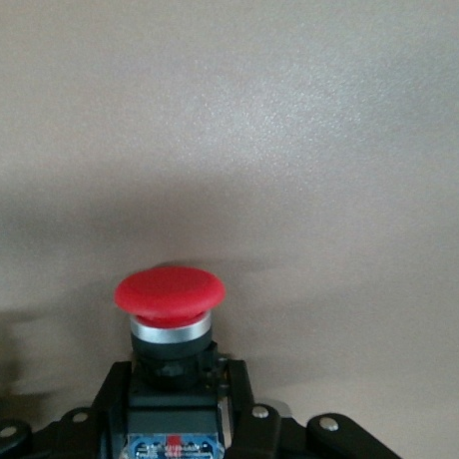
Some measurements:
What's the range from the camera to the red button? Use m.
Answer: The depth is 0.133 meters.
Before I do anything, I need to know how wide the red button is. Use m.
Answer: Probably around 0.039 meters.
